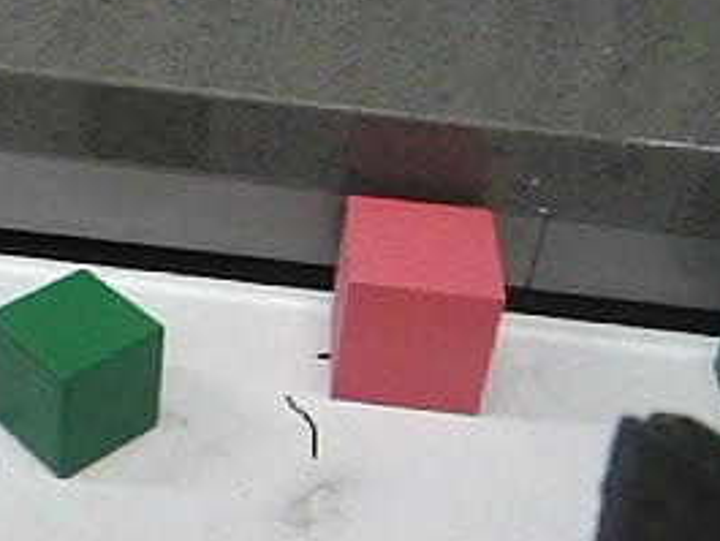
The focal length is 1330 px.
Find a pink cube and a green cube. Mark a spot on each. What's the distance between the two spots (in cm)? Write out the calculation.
Pink cube: pixel (419, 294), depth ≈ 50.4 cm
Green cube: pixel (74, 354), depth ≈ 47.7 cm
Offset in the image plane ≈ 13.0 cm
Depth offset = 50.4 − 47.7 = 2.7 cm
Total distance = √(offset in the image plane² + depth offset²) = √(13.0² + 2.7²) = 13.3 cm
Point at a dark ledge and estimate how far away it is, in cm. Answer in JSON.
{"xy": [710, 14], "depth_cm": 64.1}
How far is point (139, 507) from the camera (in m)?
0.484
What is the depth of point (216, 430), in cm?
52.0
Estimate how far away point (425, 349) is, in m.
0.518
